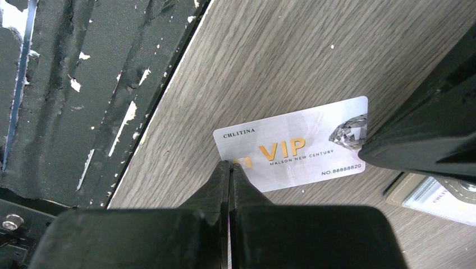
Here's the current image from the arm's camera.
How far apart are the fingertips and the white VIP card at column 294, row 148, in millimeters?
It's 40 mm.

